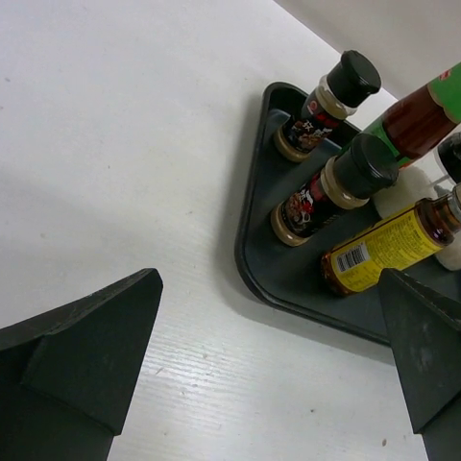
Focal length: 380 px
the bottle located at 354,79 sideways correction: Right 6.3 cm
